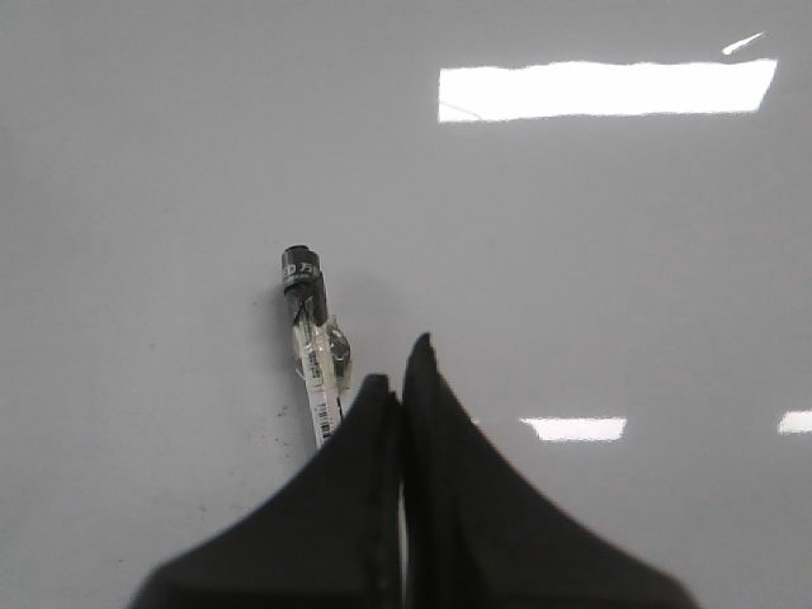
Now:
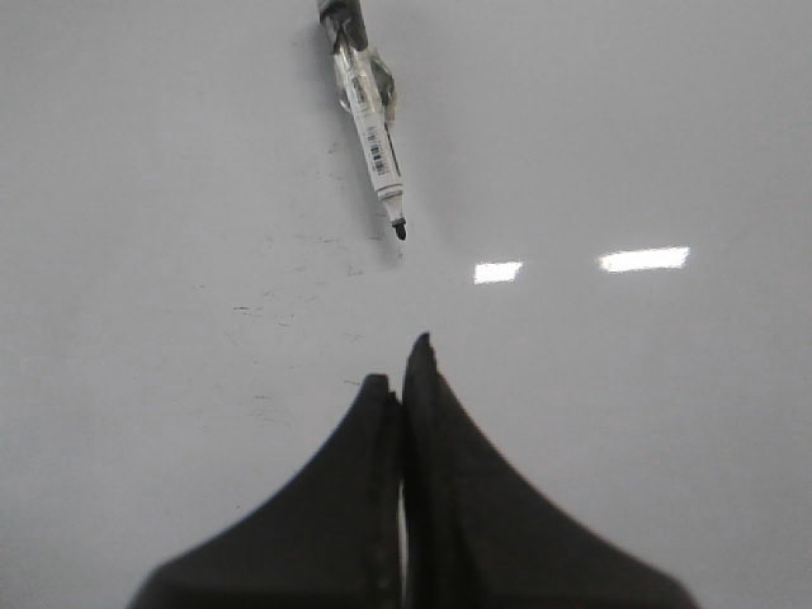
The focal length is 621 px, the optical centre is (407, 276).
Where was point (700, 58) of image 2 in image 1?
[637, 351]
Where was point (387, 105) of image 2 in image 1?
[342, 375]
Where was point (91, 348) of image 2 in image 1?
out of view
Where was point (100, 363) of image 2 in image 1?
out of view
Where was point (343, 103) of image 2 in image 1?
[298, 371]
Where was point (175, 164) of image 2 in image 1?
[114, 419]
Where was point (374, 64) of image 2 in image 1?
[332, 334]
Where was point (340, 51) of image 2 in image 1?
[300, 324]
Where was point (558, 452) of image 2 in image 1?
out of view
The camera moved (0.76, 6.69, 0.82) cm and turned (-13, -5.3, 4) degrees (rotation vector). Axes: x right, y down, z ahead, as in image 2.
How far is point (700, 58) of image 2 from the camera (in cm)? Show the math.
Same point in image 1: (637, 351)
Lens distortion: small
With the camera's turn undone = (637, 351) rotated by (13, 5.3, -4) degrees = (705, 191)
Shift in y = 191 − 58 = 133 px
Pixels from centre = 191 − 276 = -85 px
Depth = (focal length × move down − pixels from centre × move ahead) / shift = (621 × 6.69 − (-85) × 0.82) / 133 = (4154.49 − (-69.7)) / 133 = 4224.19 / 133 = 31.8 cm
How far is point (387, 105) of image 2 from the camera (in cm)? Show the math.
Same point in image 1: (342, 375)
Lens distortion: small
With the camera's turn undone = (342, 375) rotated by (13, 5.3, -4) degrees = (402, 235)
Shift in y = 235 − 105 = 130 px
Pixels from centre = 235 − 276 = -41 px
Depth = (focal length × move down − pixels from centre × move ahead) / shift = (621 × 6.69 − (-41) × 0.82) / 130 = (4154.49 − (-33.62)) / 130 = 4188.11 / 130 = 32.2 cm
